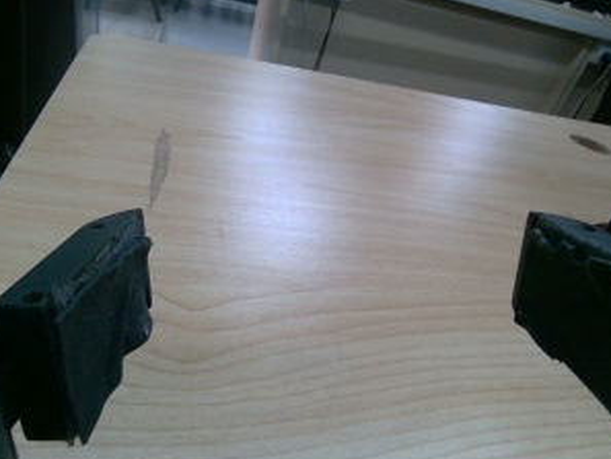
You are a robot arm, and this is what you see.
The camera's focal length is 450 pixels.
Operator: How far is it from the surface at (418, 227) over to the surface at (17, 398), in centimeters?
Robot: The straight-line distance between the surface at (418, 227) and the surface at (17, 398) is 24.0 cm.
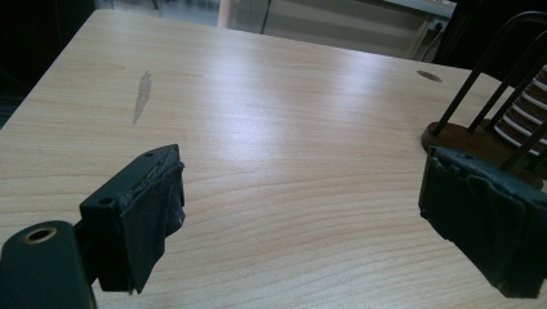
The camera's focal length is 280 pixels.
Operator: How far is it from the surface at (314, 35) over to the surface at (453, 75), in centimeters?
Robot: The straight-line distance between the surface at (314, 35) and the surface at (453, 75) is 116.9 cm.
